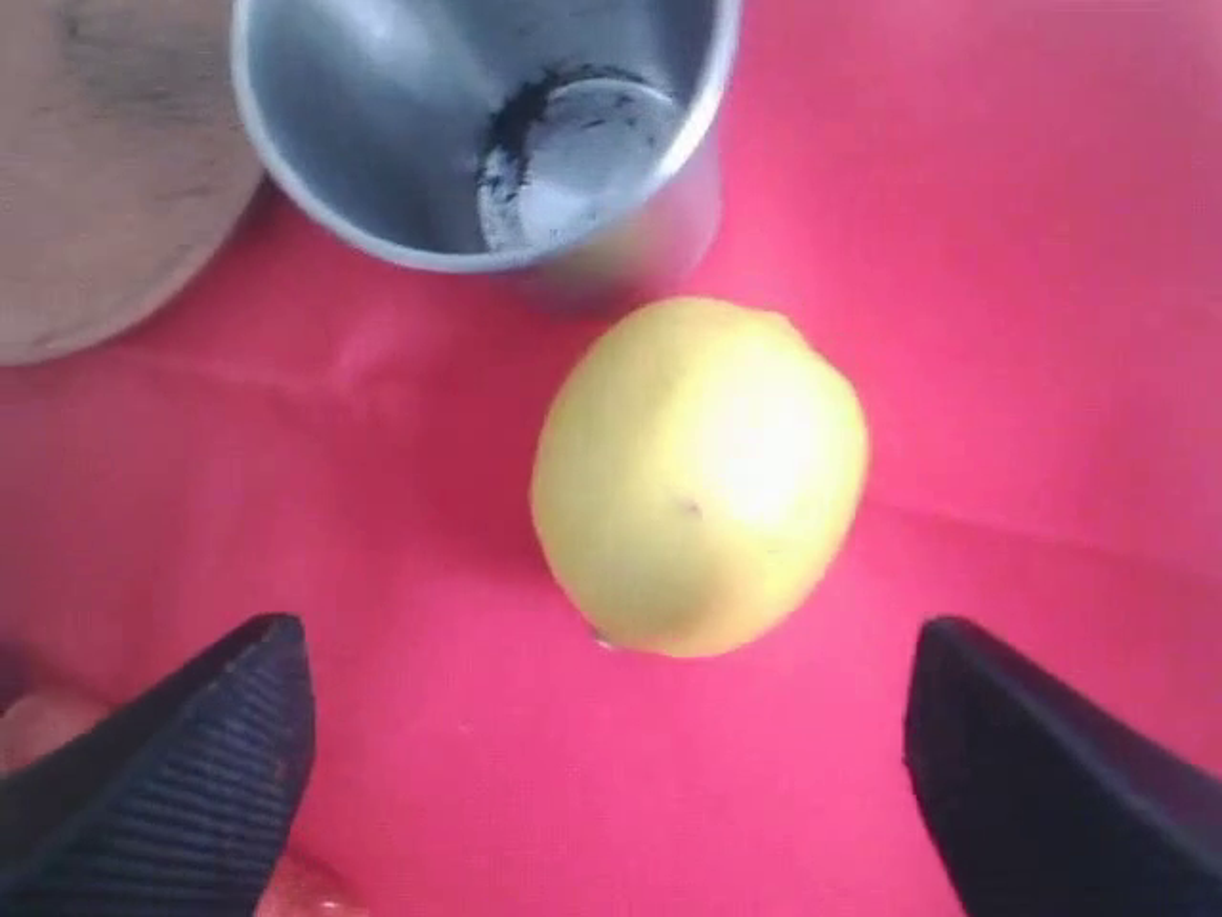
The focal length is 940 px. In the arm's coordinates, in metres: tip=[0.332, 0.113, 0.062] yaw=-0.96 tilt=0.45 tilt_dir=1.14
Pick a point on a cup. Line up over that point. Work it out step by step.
Cup: pixel (499, 115)
Where the gripper would land: (662, 632)
Offset right in the image ≈ -0.048 m
Offset up in the image ≈ 0.106 m
Image right, in the arm's axes = (cos(yaw), sin(yaw)) = (cos(-0.96), sin(-0.96)) = (0.574, -0.819)
Image up, in the arm's axes = (-sin(yaw), cos(yaw)) = (0.819, 0.574)
Move = offset right × image right + offset up × image up = -0.048 × (0.574, -0.819) + 0.106 × (0.819, 0.574) = (0.059, 0.100) m
Goal = tip + move = (0.332, 0.113) + (0.059, 0.100) = (0.391, 0.213) m
Length of the move = √(0.059² + 0.100²) = 0.116 m
Lined up before the move (within 0.02 m)? 0.116 ≥ 0.02, so no
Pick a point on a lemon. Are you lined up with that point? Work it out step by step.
Lemon: pixel (697, 469)
Where the gripper would land: (662, 632)
Offset right in the image ≈ 0.007 m
Offset up in the image ≈ 0.027 m
Image right, in the arm's axes = (cos(yaw), sin(yaw)) = (cos(-0.96), sin(-0.96)) = (0.574, -0.819)
Image up, in the arm's axes = (-sin(yaw), cos(yaw)) = (0.819, 0.574)
Move = offset right × image right + offset up × image up = 0.007 × (0.574, -0.819) + 0.027 × (0.819, 0.574) = (0.026, 0.010) m
Goal = tip + move = (0.332, 0.113) + (0.026, 0.010) = (0.358, 0.123) m
Length of the move = √(0.026² + 0.010²) = 0.028 m
Lined up (within 0.02 m)? 0.028 ≥ 0.02, so no
